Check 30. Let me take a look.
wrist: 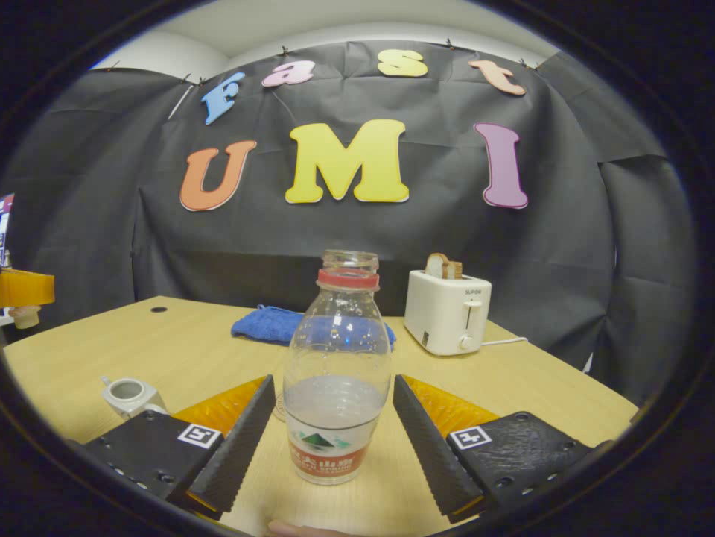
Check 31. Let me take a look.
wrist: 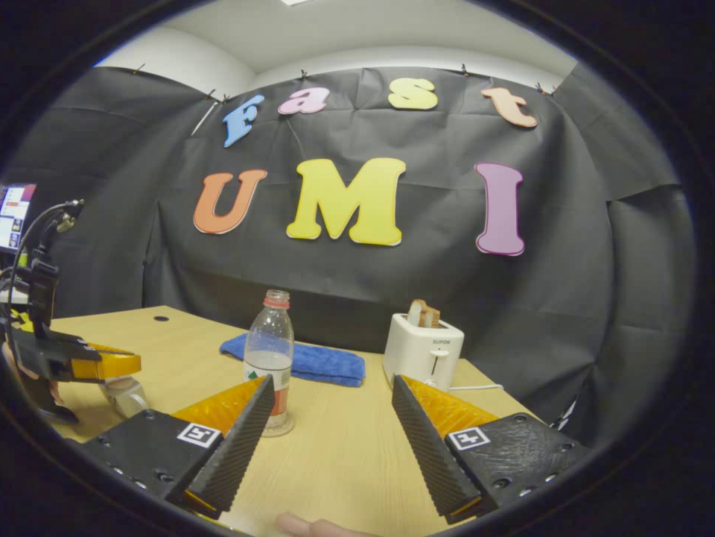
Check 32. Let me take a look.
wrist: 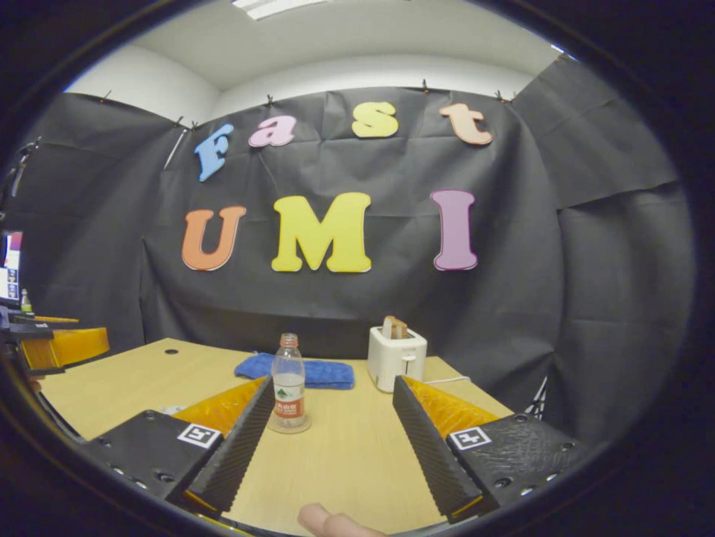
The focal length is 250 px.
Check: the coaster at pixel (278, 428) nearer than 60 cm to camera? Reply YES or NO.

YES

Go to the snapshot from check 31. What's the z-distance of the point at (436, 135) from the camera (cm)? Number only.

67.2

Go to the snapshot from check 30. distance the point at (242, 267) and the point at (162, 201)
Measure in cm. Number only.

57.2

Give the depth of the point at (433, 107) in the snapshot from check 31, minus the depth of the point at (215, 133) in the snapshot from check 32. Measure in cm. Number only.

-32.6

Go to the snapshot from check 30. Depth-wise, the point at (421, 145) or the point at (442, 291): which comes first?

point at (442, 291)

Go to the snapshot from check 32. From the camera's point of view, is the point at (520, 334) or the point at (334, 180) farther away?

point at (334, 180)

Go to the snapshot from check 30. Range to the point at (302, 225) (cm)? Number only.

66.7

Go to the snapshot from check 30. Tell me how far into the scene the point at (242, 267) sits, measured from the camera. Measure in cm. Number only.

69.8

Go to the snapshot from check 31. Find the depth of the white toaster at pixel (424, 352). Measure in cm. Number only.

40.5

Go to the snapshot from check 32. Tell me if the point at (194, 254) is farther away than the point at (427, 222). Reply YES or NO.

YES

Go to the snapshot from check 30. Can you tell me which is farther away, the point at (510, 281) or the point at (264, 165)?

point at (264, 165)

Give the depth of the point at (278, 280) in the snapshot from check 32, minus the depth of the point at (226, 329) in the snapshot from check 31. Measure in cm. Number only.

14.6

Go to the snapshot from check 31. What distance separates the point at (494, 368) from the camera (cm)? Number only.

56.2

